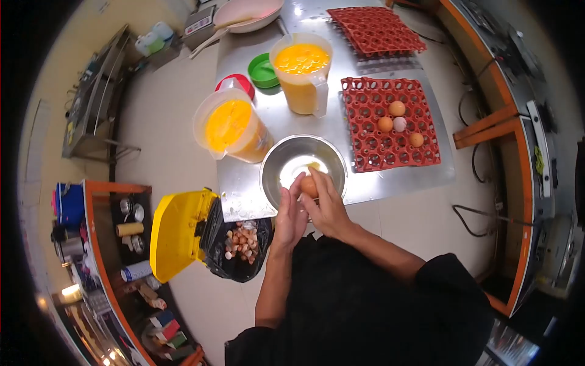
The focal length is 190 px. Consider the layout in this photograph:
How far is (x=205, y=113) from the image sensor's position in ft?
1.131

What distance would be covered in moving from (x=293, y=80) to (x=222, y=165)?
33.5 centimetres

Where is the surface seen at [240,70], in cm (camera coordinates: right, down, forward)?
(-24.1, -41.3, 57.2)

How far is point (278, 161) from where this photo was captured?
488mm

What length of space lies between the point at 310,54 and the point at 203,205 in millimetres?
812

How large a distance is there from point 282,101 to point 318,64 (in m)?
0.236

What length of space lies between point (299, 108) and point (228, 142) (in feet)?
0.773

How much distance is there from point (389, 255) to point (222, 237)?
85.8 centimetres

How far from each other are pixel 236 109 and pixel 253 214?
0.301 meters

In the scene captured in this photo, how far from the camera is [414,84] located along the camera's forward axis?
1.620 ft

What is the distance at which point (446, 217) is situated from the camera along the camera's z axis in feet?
3.933

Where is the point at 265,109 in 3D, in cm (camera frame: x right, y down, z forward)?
(-12.7, -22.9, 54.5)

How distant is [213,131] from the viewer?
1.190ft

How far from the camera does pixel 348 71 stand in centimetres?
57.6

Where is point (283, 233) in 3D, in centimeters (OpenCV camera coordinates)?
(-4.1, 8.8, 32.3)

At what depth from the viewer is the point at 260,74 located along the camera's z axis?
53.7cm

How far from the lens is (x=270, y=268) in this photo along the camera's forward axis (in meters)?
0.348

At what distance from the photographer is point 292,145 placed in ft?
1.615

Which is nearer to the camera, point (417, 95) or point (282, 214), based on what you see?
point (282, 214)

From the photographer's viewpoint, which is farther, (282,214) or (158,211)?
(158,211)
